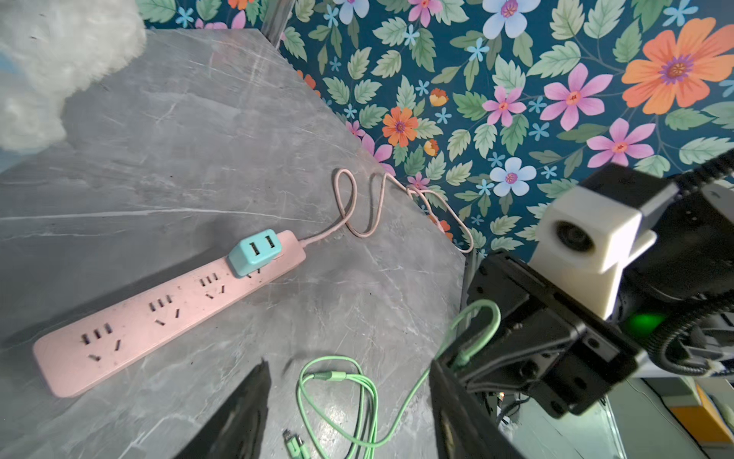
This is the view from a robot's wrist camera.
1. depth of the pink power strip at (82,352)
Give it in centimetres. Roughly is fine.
Its depth is about 18 centimetres.
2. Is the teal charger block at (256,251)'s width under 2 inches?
Yes
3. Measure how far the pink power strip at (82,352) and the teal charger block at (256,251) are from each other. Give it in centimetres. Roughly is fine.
Straight line: 14 centimetres.
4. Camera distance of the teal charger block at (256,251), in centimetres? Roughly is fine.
I'd estimate 25 centimetres.
